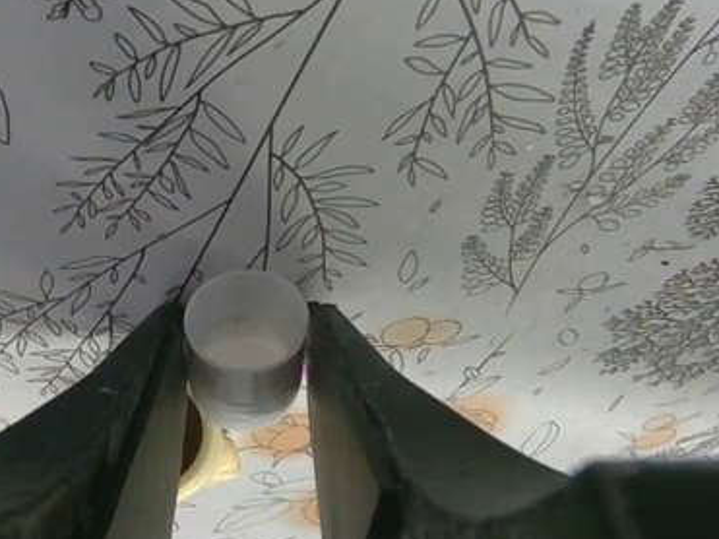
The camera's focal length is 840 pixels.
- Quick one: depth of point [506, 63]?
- Seen from the camera, point [506, 63] lies at a depth of 11.5 centimeters.
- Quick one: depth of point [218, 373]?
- Seen from the camera, point [218, 373] lies at a depth of 13.5 centimeters.
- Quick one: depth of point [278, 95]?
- Seen from the camera, point [278, 95] lies at a depth of 11.1 centimeters.
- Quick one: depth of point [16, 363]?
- Seen from the camera, point [16, 363] lies at a depth of 14.8 centimeters.
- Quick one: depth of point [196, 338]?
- Seen from the camera, point [196, 338] lies at a depth of 13.5 centimeters.
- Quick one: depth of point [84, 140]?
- Seen from the camera, point [84, 140] lies at a depth of 10.9 centimeters.
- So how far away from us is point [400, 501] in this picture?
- Measured from the camera, point [400, 501] is 6.9 centimeters away.
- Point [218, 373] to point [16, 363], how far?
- The 3D distance between point [218, 373] and point [16, 363] comes to 4.2 centimeters.
